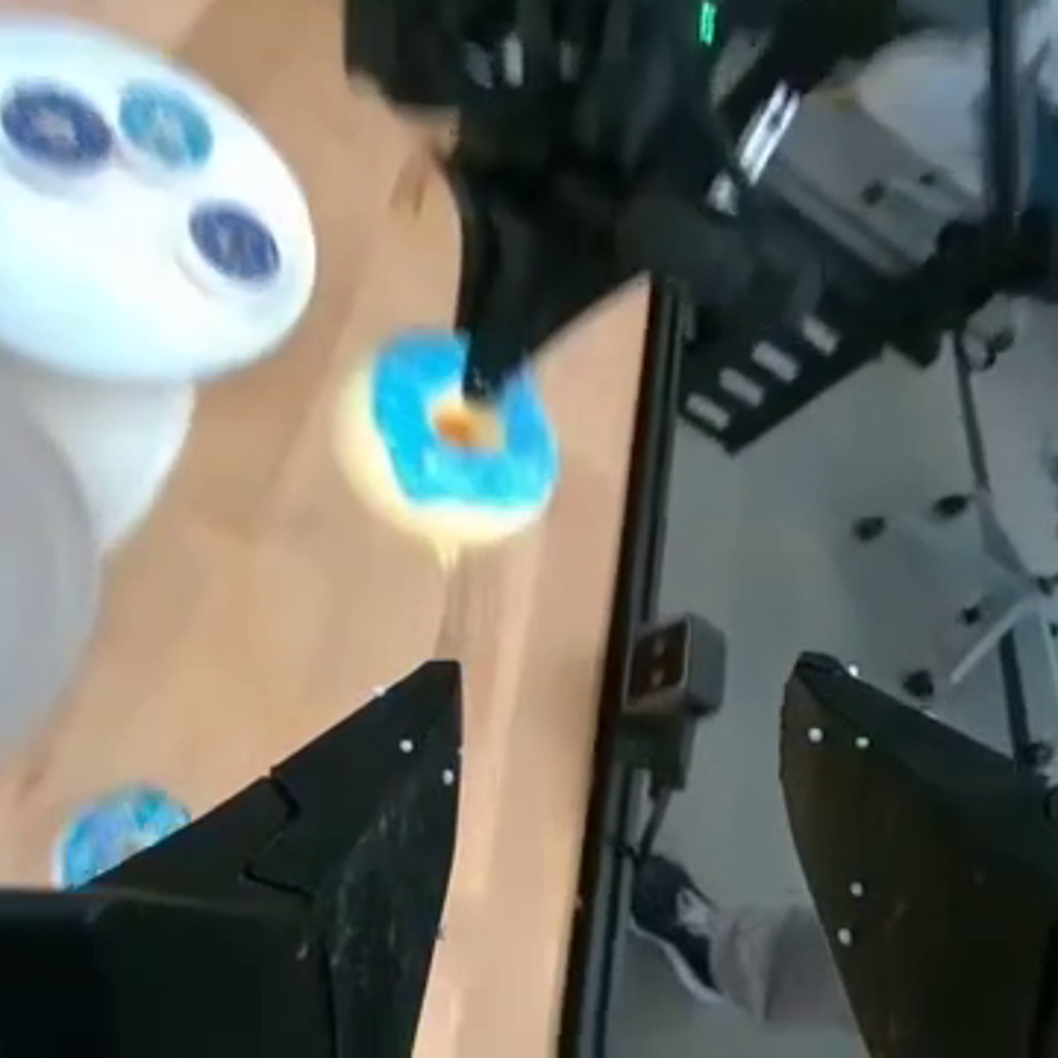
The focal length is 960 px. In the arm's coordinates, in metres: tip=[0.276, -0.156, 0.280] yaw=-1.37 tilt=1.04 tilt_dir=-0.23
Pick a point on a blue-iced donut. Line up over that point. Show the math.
Blue-iced donut: at (454, 465)
Going straight down, the gripper lands at: (33, 976)
Error right in the image ≈ 0.064 m
Error up in the image ≈ 0.145 m
Image right, in the arm's axes = (cos(yaw), sin(yaw)) = (cos(-1.37), sin(-1.37)) = (0.199, -0.980)
Image up, in the arm's axes = (-sin(yaw), cos(yaw)) = (0.980, 0.199)
Move = error right × image right + error up × image up = 0.064 × (0.199, -0.980) + 0.145 × (0.980, 0.199) = (0.155, -0.034) m
Target = tip + move = (0.276, -0.156) + (0.155, -0.034) = (0.431, -0.190) m
Length of the move = √(0.155² + (-0.034)²) = 0.159 m
Already lined up (within 0.02 m)? 0.159 ≥ 0.02, so no
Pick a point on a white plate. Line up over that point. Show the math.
White plate: at (48, 263)
Going straight down, the gripper lands at: (33, 976)
Error right in the image ≈ -0.066 m
Error up in the image ≈ 0.285 m
Image right, in the arm's axes = (cos(yaw), sin(yaw)) = (cos(-1.37), sin(-1.37)) = (0.199, -0.980)
Image up, in the arm's axes = (-sin(yaw), cos(yaw)) = (0.980, 0.199)
Move = error right × image right + error up × image up = -0.066 × (0.199, -0.980) + 0.285 × (0.980, 0.199) = (0.266, 0.121) m
Target = tip + move = (0.276, -0.156) + (0.266, 0.121) = (0.542, -0.035) m
Length of the move = √(0.266² + 0.121²) = 0.292 m
Already lined up (within 0.02 m)? 0.292 ≥ 0.02, so no
